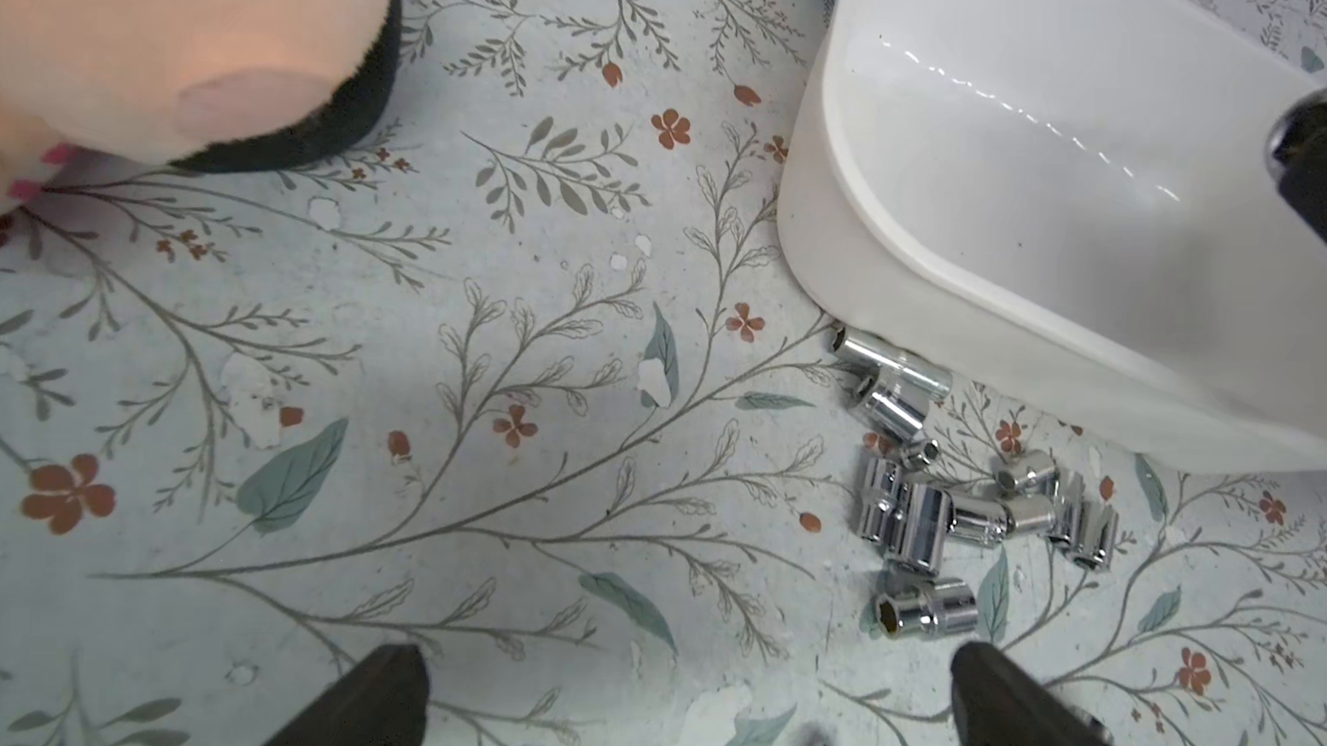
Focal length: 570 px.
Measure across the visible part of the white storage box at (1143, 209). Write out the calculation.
Actual span ≈ 16.5 cm
Endpoints: (1051, 413), (1227, 25)
Span in the image = √((1227 - 1051)² + (413 - 25)²) = 426 px
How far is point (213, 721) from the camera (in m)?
0.14
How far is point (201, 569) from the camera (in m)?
0.15
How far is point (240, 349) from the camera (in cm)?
16.3
